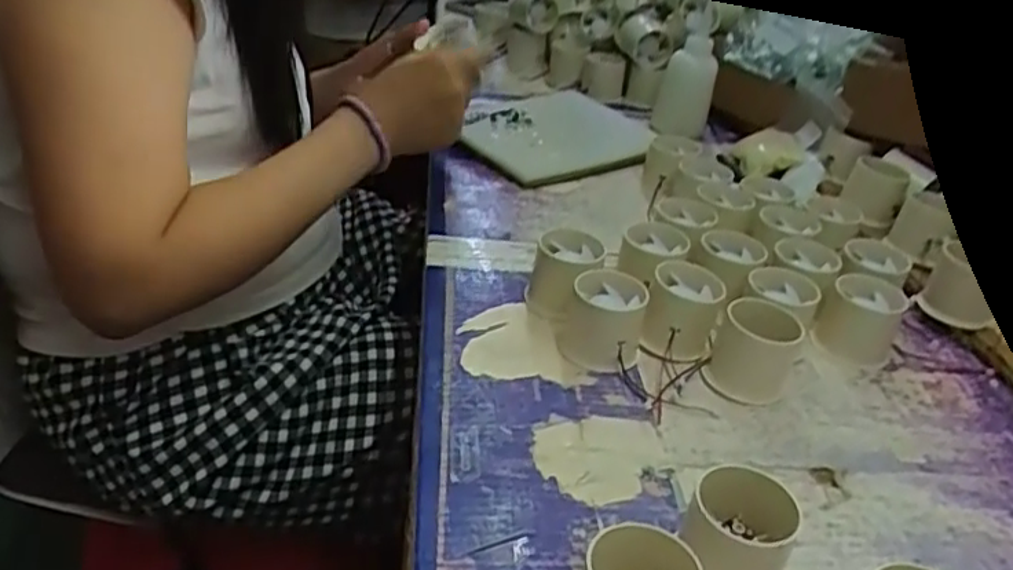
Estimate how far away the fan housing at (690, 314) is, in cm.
56.2
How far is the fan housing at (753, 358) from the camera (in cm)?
52.1
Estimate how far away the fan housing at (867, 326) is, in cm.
57.5
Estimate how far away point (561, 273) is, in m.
0.561
